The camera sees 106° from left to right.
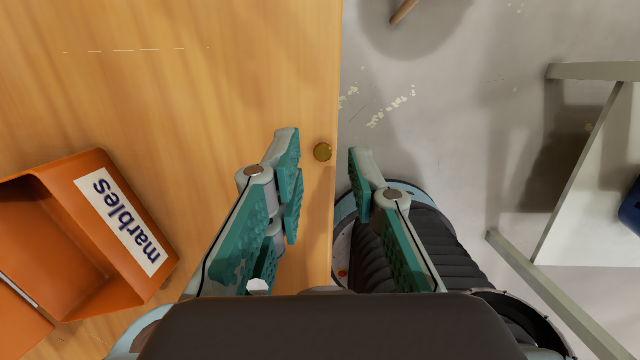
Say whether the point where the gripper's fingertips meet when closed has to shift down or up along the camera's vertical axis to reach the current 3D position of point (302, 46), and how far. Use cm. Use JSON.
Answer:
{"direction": "up", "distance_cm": 8.5}

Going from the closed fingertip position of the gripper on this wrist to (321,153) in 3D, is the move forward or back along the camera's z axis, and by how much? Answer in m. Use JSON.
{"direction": "forward", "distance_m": 0.049}

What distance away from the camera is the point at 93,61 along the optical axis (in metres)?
0.16

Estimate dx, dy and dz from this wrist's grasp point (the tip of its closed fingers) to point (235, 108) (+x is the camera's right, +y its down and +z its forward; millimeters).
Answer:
(-64, -49, 41)

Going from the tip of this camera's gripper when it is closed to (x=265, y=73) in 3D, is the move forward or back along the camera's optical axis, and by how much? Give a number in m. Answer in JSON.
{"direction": "forward", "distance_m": 0.032}

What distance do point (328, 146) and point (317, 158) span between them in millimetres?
12

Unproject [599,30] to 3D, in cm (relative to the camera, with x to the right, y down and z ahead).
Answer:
(94.1, -50.3, 81.1)

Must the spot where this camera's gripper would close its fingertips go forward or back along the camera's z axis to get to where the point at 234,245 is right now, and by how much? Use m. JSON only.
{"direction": "back", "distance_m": 0.071}

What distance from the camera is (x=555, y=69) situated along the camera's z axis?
0.83m

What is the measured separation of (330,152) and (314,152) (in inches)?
0.48

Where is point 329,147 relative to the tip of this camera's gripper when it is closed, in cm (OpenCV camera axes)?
(0.4, -2.2, 4.8)

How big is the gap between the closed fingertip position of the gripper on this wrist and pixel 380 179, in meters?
0.03

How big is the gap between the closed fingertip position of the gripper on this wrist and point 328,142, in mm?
57

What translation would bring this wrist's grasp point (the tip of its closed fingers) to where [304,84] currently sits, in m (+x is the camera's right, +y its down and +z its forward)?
(-0.014, -0.064, 0.034)

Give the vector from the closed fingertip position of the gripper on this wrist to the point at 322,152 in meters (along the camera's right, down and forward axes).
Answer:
(-0.001, -0.018, 0.049)

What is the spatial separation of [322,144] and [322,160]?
0.01m

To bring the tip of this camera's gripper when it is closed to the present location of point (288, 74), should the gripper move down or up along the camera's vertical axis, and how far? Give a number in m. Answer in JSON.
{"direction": "up", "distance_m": 0.070}

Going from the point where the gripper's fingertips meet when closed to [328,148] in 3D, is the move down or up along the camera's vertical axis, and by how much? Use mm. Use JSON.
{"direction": "up", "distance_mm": 21}

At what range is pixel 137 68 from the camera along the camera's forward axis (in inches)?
6.46

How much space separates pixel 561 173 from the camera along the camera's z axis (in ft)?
3.37
